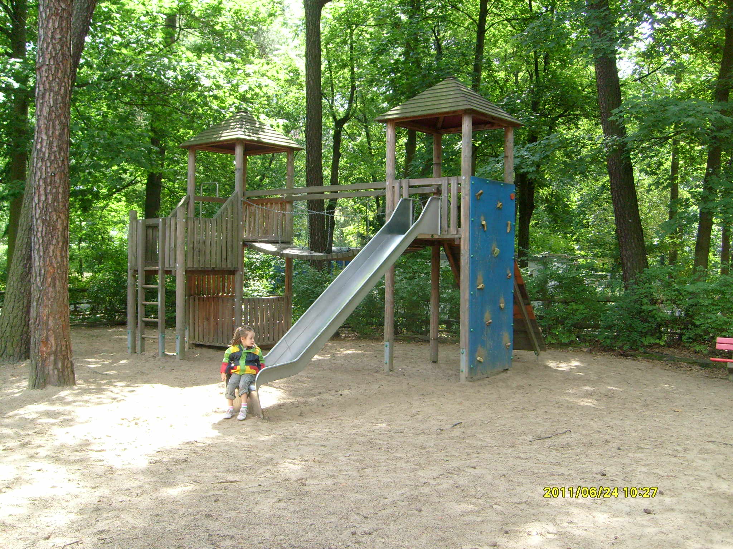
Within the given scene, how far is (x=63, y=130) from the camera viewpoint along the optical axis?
8359 millimetres

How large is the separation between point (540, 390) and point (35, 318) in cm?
670

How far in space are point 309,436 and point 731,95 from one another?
40.2ft

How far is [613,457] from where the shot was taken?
5676mm

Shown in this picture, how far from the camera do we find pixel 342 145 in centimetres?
2850

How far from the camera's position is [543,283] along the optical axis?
1422 centimetres

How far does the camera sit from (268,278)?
21.2 m

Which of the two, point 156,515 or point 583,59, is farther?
point 583,59

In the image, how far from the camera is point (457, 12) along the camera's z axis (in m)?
21.2

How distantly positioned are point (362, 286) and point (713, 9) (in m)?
9.84

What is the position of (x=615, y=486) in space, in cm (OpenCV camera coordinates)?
(186, 159, 484)

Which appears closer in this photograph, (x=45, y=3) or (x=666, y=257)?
(x=45, y=3)

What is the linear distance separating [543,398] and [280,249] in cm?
548

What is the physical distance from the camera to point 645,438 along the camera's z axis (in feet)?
21.0

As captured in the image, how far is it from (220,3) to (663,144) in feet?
41.4

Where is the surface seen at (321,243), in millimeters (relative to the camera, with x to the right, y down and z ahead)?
(-1103, -775, 16047)

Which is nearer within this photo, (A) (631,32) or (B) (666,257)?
(A) (631,32)

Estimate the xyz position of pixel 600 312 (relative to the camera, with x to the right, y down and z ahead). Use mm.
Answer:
(4857, 791, 13461)

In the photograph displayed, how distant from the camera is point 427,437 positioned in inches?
251

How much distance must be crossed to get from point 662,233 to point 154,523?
12.6 metres

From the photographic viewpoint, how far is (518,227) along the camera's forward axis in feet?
69.7

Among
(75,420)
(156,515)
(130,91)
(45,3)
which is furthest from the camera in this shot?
(130,91)

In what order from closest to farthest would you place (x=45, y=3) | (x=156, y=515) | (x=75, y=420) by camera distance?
(x=156, y=515)
(x=75, y=420)
(x=45, y=3)
